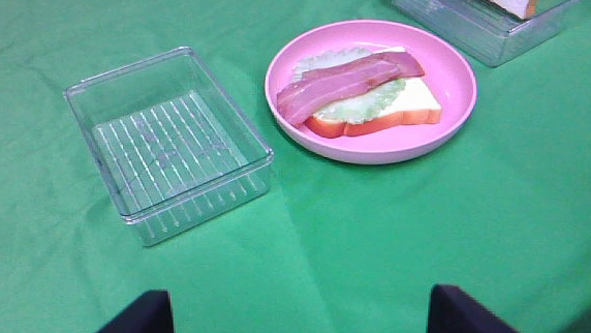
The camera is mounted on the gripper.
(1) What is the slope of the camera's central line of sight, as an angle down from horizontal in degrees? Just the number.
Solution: 47
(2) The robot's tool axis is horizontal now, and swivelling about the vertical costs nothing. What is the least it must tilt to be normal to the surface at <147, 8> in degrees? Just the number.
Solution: 90
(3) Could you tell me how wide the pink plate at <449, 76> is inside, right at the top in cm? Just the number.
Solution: 19.1
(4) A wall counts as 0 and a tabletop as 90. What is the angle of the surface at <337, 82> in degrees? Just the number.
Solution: 86
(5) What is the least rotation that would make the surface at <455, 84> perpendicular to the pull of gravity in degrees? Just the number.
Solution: 40
